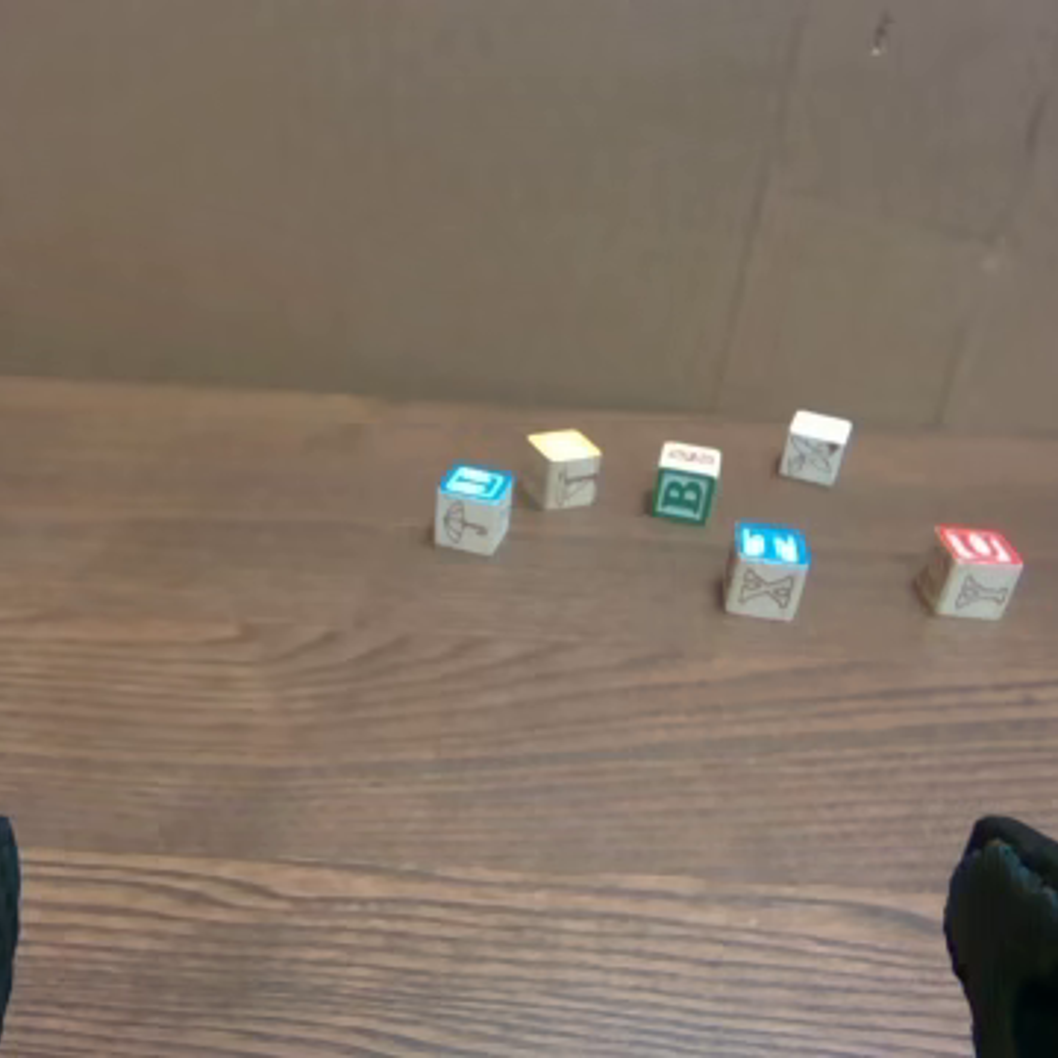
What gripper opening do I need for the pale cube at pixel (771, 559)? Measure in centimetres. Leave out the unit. 3.2
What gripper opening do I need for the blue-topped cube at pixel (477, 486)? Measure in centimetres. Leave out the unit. 3.3
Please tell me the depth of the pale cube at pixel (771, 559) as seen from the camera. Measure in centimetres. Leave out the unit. 40.8
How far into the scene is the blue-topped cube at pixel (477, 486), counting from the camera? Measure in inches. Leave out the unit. 17.6
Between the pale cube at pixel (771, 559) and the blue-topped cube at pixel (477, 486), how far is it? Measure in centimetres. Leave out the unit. 13.5
